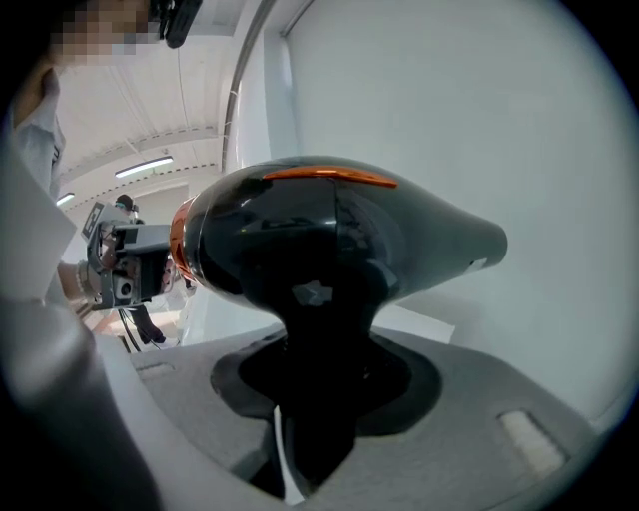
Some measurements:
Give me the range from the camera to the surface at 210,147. 2.264 m.
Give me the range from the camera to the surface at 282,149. 0.724 m.
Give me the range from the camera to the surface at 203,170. 2.951 m.
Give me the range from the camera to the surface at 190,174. 2.780 m.
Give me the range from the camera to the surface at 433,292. 0.379 m.
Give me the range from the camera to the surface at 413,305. 0.440 m.
